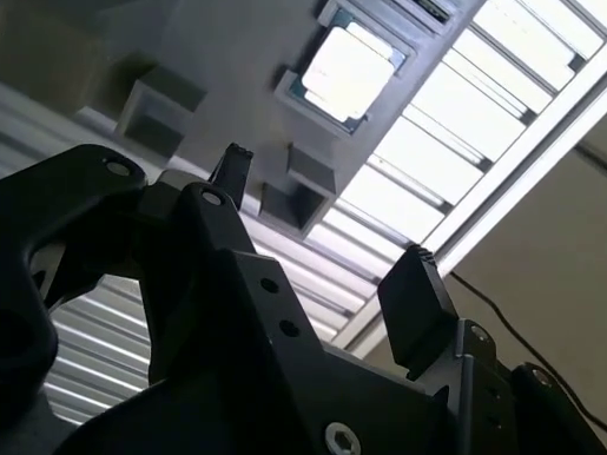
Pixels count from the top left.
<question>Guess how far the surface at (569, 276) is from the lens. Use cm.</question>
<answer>140.7 cm</answer>
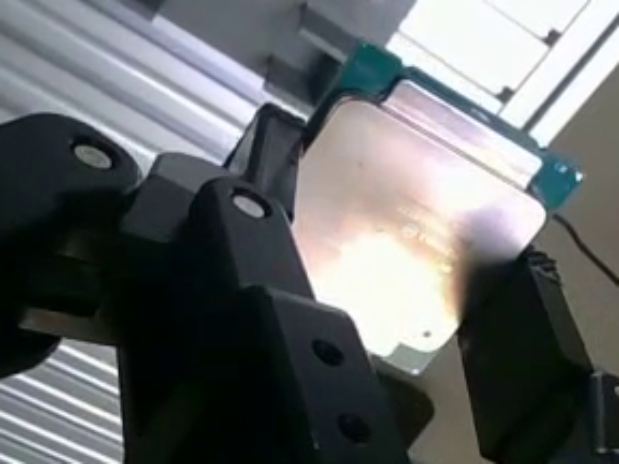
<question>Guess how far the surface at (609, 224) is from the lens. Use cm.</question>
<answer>147.6 cm</answer>
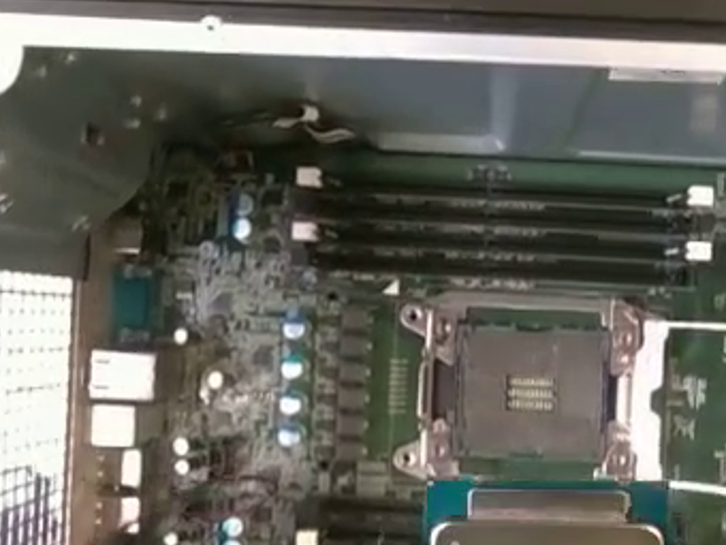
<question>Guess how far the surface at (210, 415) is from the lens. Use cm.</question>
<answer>33.9 cm</answer>
